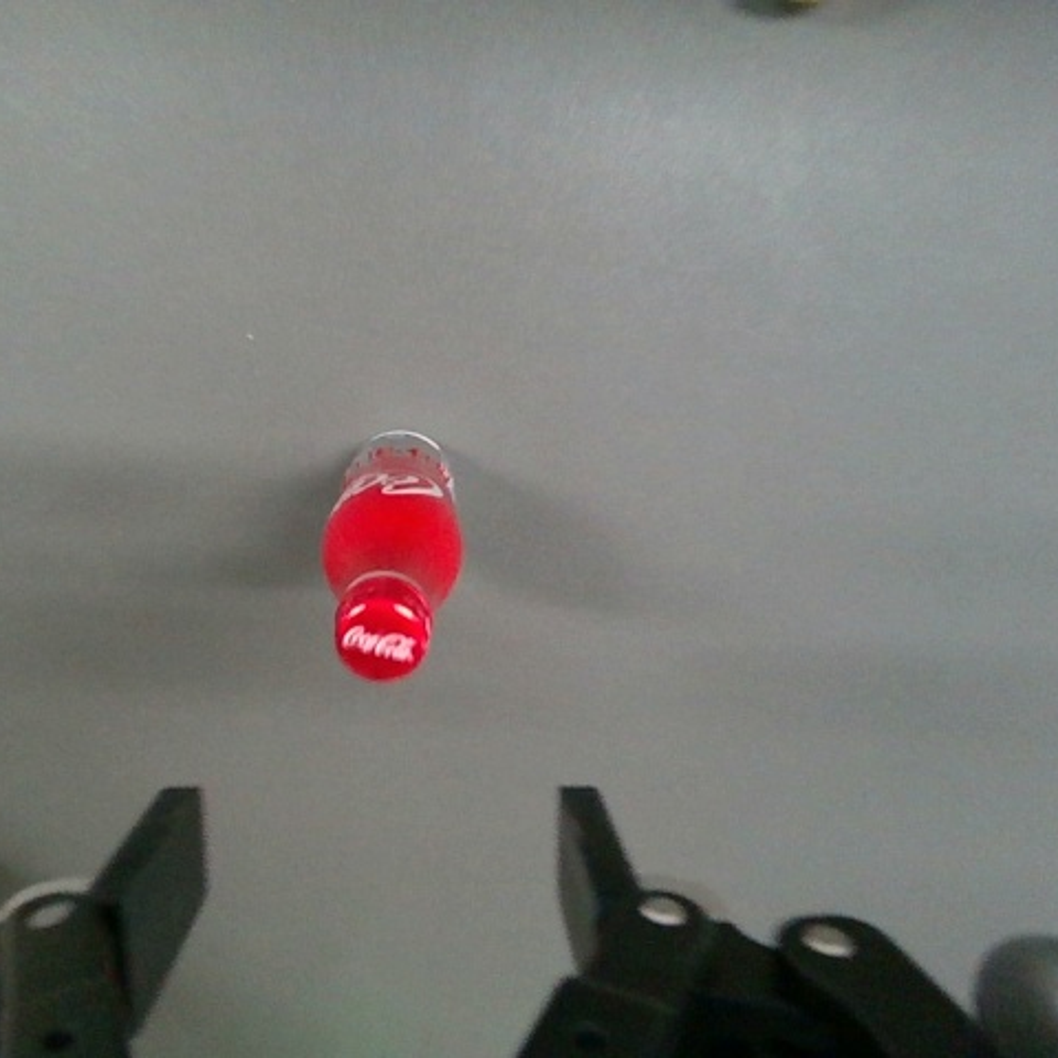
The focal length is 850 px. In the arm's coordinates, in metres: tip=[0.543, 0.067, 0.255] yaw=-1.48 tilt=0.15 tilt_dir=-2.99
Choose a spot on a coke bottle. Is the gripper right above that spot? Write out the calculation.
Coke bottle: pixel (391, 534)
Spot straight below the gripper: (385, 640)
Error right in the picture ≈ 0.000 m
Error up in the picture ≈ 0.016 m
Picture right, in the arm's axes = (cos(yaw), sin(yaw)) = (cos(-1.48), sin(-1.48)) = (0.091, -0.996)
Picture up, in the arm's axes = (-sin(yaw), cos(yaw)) = (0.996, 0.091)
Move = error right × picture right + error up × picture up = 0.000 × (0.091, -0.996) + 0.016 × (0.996, 0.091) = (0.016, 0.001) m
New position = tip + move = (0.543, 0.067) + (0.016, 0.001) = (0.559, 0.068) m
Length of the move = √(0.016² + 0.001²) = 0.016 m
Lined up (within 0.02 m)? 0.016 < 0.02, so yes
